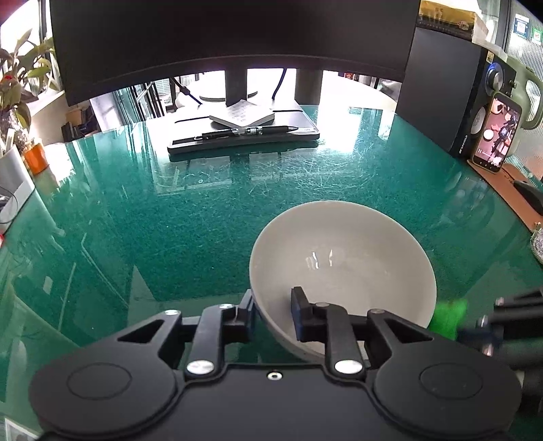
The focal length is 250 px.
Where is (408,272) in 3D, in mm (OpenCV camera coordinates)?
(84, 24, 142)

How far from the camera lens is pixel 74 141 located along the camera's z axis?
384 millimetres

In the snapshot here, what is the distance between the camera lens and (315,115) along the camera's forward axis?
0.429 metres

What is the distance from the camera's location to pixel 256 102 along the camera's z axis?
418 mm

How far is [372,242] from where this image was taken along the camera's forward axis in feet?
0.532

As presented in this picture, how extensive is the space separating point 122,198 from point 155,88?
2464 millimetres

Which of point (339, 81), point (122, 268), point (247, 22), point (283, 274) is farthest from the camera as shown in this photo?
point (339, 81)

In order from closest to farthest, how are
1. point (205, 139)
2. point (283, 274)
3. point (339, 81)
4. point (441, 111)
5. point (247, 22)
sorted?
1. point (283, 274)
2. point (247, 22)
3. point (205, 139)
4. point (441, 111)
5. point (339, 81)

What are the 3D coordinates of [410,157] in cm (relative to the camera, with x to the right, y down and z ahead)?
(21.5, -12.2, 34.8)

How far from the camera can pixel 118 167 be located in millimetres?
301

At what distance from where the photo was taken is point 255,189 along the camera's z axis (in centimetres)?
26.8

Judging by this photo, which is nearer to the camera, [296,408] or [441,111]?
[296,408]

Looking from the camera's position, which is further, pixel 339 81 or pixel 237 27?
pixel 339 81

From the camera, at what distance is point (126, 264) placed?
194 mm

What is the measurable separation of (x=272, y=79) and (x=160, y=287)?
765mm

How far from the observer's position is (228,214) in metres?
0.240

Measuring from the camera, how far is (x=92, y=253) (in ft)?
0.652

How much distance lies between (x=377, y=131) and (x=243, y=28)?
0.291 m

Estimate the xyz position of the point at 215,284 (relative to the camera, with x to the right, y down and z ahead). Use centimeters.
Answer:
(-4.6, 3.8, 18.8)

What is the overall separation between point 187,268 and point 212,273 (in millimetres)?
22

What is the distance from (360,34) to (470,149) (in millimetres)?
298

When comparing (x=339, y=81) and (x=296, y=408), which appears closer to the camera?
(x=296, y=408)

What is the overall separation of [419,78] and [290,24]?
0.324m
